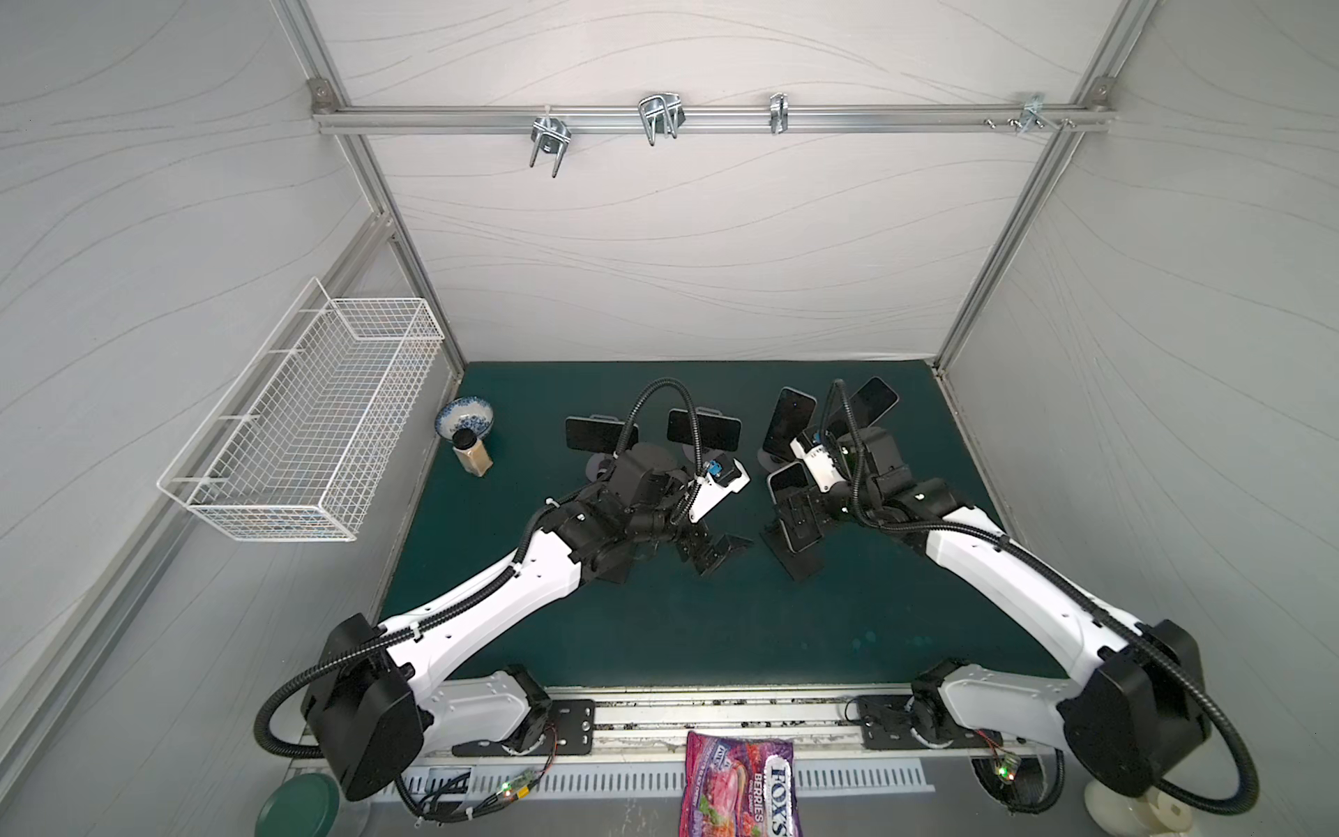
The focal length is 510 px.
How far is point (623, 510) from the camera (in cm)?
58.3
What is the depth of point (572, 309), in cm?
113.7
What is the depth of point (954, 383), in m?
1.275
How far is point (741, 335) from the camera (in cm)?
121.9
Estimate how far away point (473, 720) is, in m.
0.553
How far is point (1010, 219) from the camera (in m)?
0.990
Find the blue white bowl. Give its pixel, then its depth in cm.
(473, 413), 111.0 cm
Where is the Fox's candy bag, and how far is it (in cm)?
(732, 787), 68.4 cm
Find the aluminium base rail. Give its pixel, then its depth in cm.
(554, 722), 75.0 cm
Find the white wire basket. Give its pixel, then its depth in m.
(298, 440), 0.699 m
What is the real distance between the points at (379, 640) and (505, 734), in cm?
29.0
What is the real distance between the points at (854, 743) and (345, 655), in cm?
68.6
